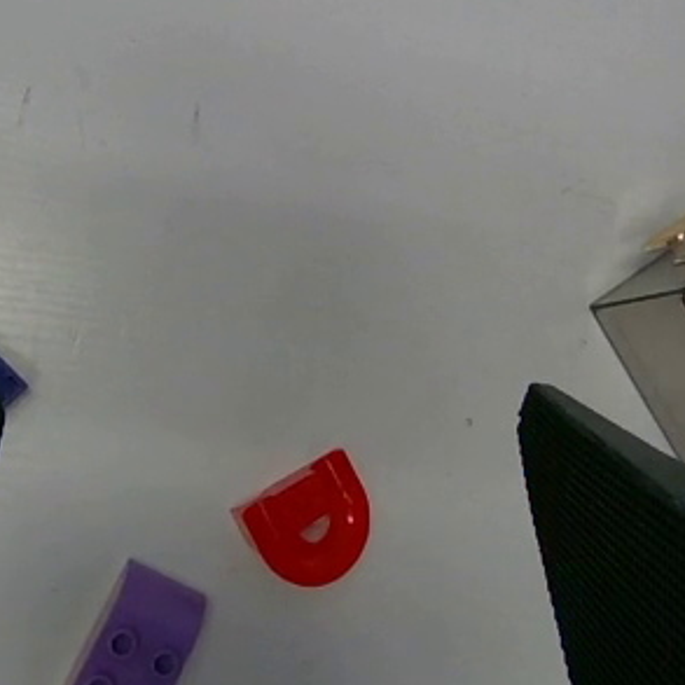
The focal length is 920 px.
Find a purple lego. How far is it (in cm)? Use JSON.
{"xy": [125, 674], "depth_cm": 30.0}
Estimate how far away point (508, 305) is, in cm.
37.6
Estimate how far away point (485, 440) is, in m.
0.366
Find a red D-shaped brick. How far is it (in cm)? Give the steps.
Position in the image: (307, 522)
Endpoints: (262, 558), (366, 495)
Span in pixels = sqrt((366 - 262)^2 + (558 - 495)^2) = 122 px
Physical span: about 4.6 cm
Distance from the camera = focal length * physical span / span in pixels = 920 * 4.6 / 122 = 34.7 cm
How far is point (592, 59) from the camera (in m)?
0.402
